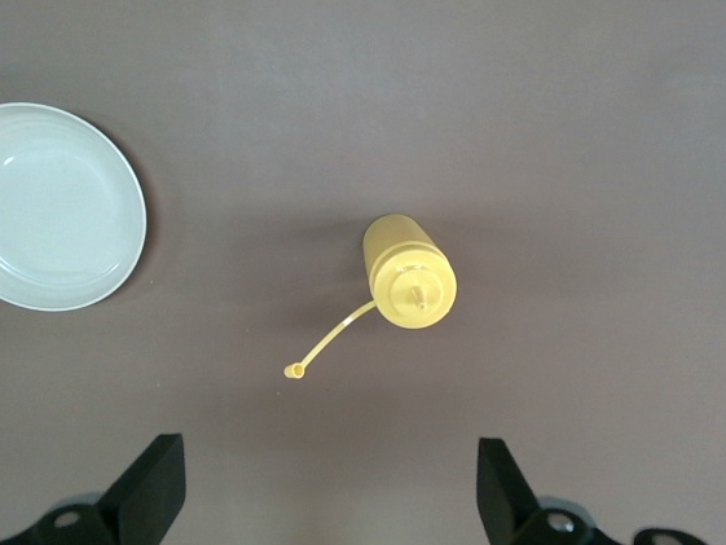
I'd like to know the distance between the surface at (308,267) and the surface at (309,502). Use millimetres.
The Euclidean distance from the surface at (308,267) to the surface at (309,502) measures 293mm.
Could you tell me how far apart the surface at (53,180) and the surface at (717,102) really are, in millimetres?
The Euclidean distance from the surface at (53,180) to the surface at (717,102) measures 669mm.
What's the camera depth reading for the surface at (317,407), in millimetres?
The range from the camera to the surface at (317,407) is 571mm.
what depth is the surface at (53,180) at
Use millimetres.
The surface at (53,180) has a depth from the camera of 488mm.
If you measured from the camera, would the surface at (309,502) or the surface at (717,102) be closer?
Comparing the surface at (309,502) and the surface at (717,102), the smaller distance from the camera belongs to the surface at (717,102).
